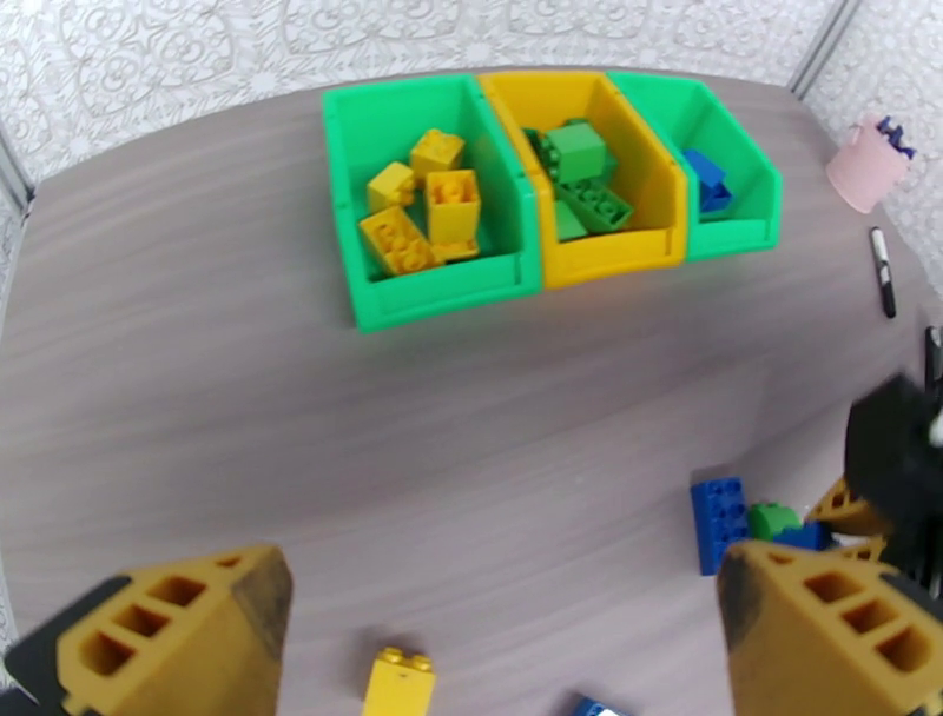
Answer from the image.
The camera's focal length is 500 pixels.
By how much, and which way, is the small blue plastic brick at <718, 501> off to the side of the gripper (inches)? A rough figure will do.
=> Right by 6 inches.
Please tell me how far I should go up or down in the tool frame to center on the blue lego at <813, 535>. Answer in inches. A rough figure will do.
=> Down by 4 inches.
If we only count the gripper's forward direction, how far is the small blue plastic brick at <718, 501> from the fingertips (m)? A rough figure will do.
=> 0.15 metres.
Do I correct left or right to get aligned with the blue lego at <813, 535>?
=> Right.
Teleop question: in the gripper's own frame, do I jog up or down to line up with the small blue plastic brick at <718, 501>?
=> Down.
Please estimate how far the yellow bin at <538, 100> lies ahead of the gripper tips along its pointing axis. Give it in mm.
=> 374 millimetres.
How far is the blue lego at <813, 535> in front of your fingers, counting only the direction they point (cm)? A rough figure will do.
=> 7 centimetres.
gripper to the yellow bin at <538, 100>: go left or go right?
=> Right.
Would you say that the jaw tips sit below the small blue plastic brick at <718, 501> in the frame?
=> Yes.
